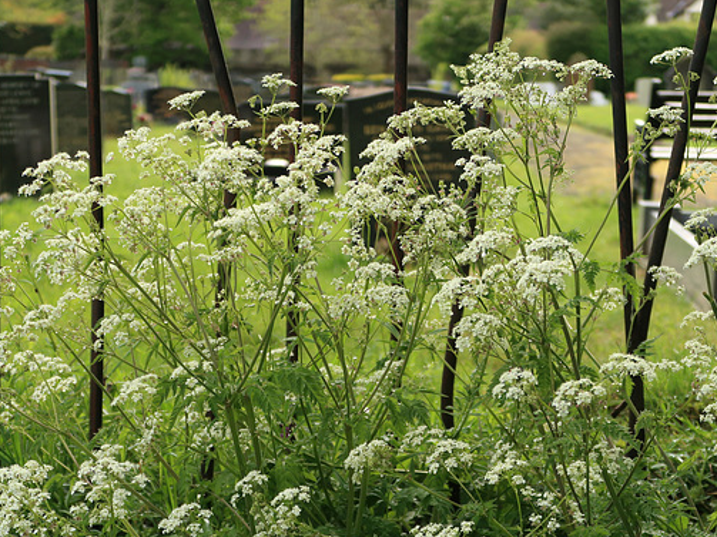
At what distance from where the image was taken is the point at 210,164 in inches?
82.5

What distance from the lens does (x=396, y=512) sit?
2435 millimetres

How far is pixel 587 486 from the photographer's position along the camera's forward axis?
2.08 metres

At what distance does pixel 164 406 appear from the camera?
3521 millimetres

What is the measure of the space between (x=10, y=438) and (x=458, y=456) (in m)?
1.76

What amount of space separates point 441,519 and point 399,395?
1.30 feet

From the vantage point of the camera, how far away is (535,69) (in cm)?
230

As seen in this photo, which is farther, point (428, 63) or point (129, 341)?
point (428, 63)

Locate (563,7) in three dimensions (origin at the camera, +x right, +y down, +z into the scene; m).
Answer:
(13.20, -16.77, 61.55)

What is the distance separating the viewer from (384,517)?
7.65 feet

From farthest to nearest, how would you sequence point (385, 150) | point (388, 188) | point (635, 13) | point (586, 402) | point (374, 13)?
point (635, 13), point (374, 13), point (388, 188), point (385, 150), point (586, 402)

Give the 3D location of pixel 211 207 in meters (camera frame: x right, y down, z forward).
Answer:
(-0.36, -0.15, 2.36)

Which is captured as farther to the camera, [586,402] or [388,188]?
[388,188]

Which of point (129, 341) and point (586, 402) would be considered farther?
point (129, 341)

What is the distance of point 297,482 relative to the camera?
2.29 m

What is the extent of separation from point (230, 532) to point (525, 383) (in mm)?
791

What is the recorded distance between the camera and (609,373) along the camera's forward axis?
198 cm

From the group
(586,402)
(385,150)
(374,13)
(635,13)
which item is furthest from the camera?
(635,13)

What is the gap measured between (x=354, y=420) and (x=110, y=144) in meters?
17.8

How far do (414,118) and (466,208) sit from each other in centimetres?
26

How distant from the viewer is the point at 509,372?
1.92m

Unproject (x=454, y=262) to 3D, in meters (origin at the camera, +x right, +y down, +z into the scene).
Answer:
(0.23, -0.01, 2.28)

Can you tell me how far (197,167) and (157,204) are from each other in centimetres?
18
